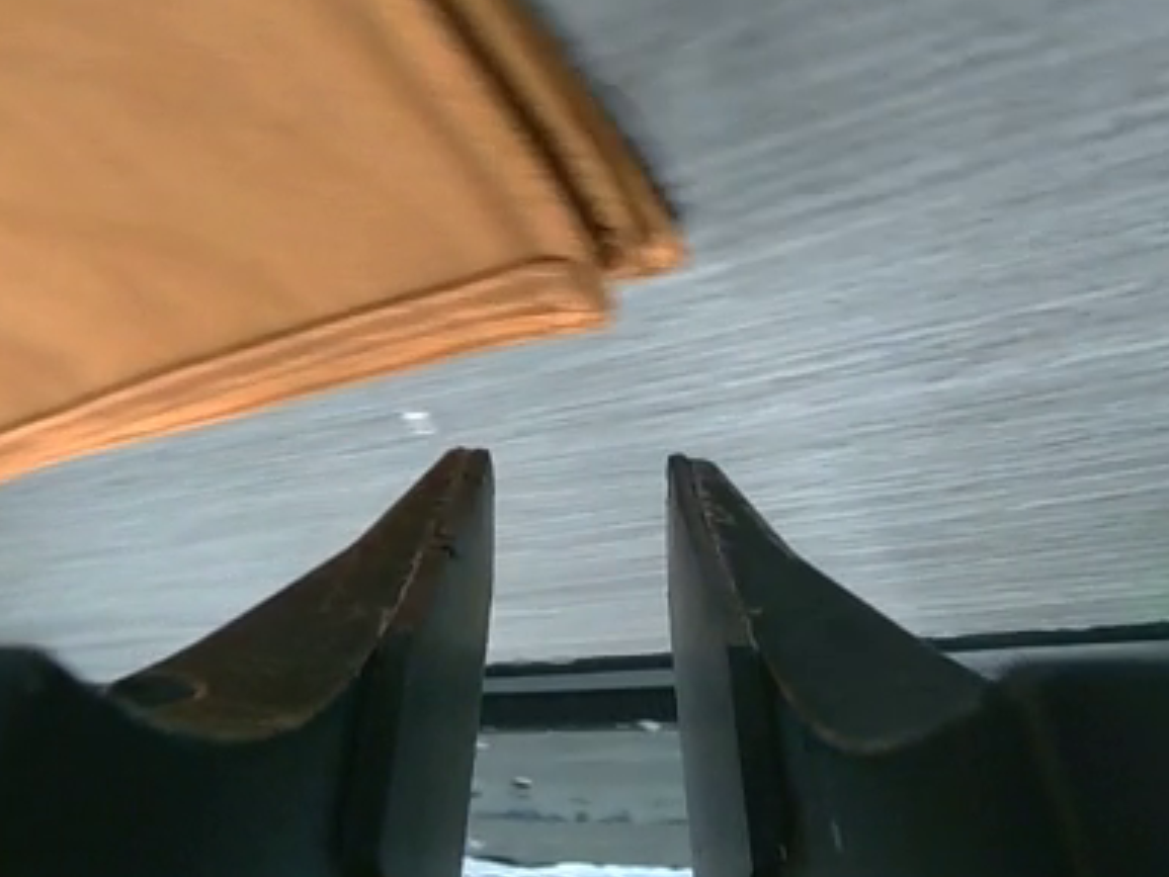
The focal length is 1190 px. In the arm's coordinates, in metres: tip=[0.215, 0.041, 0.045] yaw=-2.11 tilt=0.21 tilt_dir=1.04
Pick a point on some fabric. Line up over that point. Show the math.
Fabric: at (83, 98)
Going straight down, the gripper lands at: (628, 280)
Gap right in the picture ≈ -0.079 m
Gap up in the picture ≈ 0.019 m
Picture right, in the arm's axes = (cos(yaw), sin(yaw)) = (cos(-2.11), sin(-2.11)) = (-0.513, -0.858)
Picture up, in the arm's axes = (-sin(yaw), cos(yaw)) = (0.858, -0.513)
Move = gap right × picture right + gap up × picture up = -0.079 × (-0.513, -0.858) + 0.019 × (0.858, -0.513) = (0.057, 0.058) m
Goal = tip + move = (0.215, 0.041) + (0.057, 0.058) = (0.272, 0.099) m
Distance to move = √(0.057² + 0.058²) = 0.081 m
Lined up already (within 0.02 m)? 0.081 ≥ 0.02, so no
